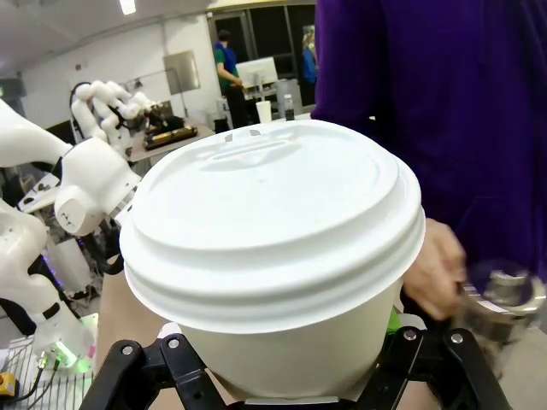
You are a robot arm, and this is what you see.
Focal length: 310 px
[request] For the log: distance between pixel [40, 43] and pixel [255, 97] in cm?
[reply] 397 centimetres
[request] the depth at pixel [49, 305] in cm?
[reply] 62 centimetres
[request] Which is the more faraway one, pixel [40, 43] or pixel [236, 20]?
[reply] Pixel [236, 20]
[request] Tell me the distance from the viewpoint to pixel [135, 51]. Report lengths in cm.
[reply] 517 centimetres
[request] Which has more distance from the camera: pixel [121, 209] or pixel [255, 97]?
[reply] Pixel [255, 97]
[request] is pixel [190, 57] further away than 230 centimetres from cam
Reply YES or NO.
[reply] YES
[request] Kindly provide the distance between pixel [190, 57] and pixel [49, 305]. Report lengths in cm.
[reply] 613 centimetres
